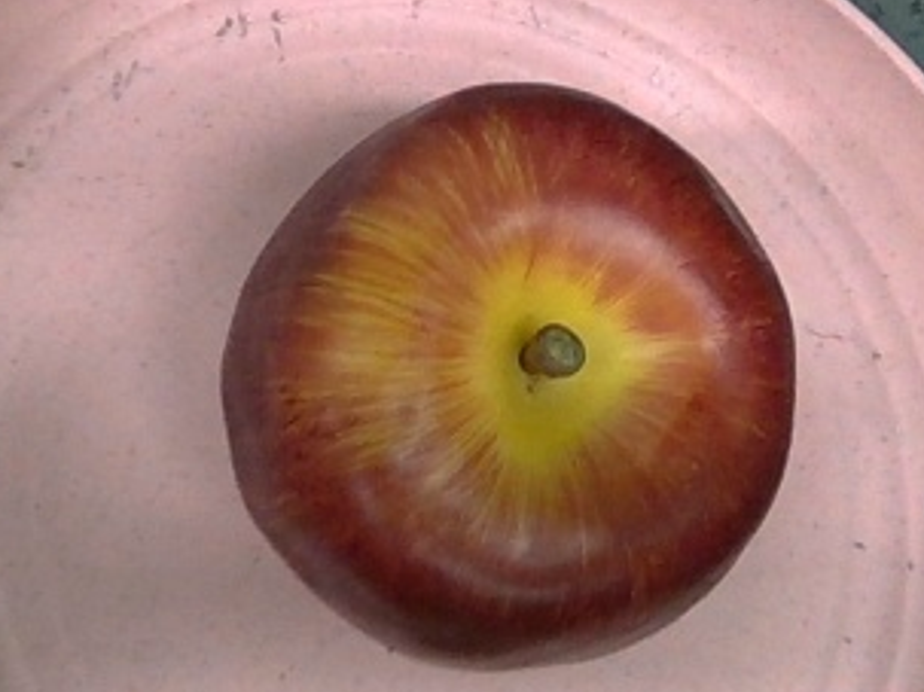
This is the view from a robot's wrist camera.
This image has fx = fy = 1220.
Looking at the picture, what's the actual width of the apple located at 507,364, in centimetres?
About 7.5 cm
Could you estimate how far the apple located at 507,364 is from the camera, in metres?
About 0.151 m
